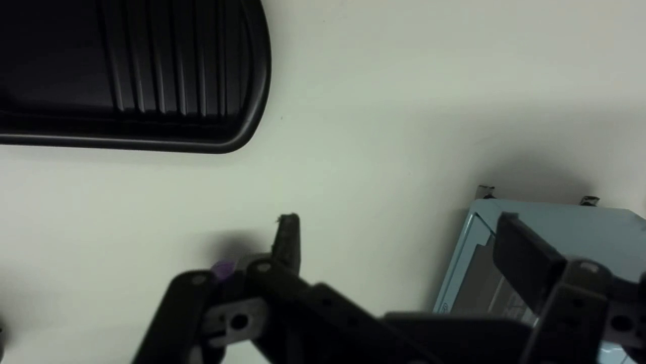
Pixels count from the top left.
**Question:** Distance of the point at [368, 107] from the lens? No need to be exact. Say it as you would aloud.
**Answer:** Fourteen inches.

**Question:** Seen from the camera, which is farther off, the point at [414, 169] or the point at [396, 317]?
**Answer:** The point at [414, 169].

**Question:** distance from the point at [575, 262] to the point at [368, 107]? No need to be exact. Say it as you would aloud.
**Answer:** Ten inches.

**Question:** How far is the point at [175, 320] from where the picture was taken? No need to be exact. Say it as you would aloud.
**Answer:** Four inches.

